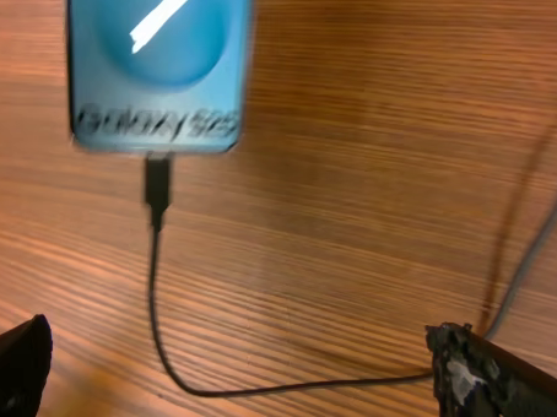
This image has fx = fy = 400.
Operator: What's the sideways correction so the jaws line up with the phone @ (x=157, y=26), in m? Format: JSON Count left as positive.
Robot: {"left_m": 0.030}
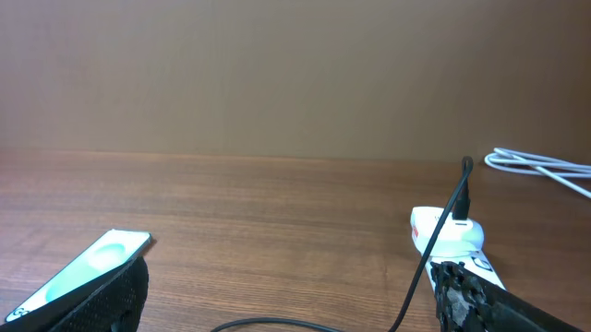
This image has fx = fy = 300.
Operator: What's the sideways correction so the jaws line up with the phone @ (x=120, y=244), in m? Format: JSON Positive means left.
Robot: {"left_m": 0.222}
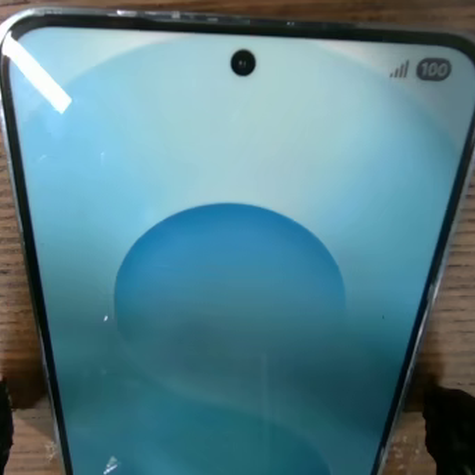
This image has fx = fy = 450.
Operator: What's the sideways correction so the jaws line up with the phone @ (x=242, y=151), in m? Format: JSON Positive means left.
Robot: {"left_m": -0.003}
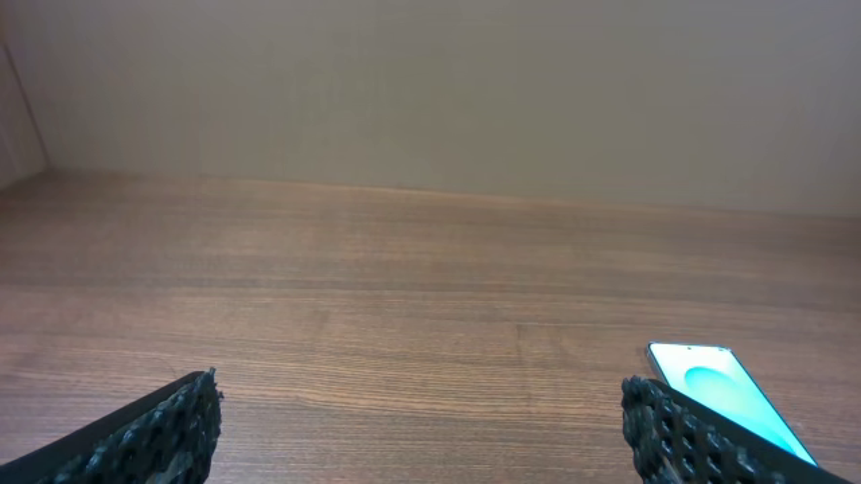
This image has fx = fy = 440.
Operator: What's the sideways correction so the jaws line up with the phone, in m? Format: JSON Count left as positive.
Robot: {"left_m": -0.212}
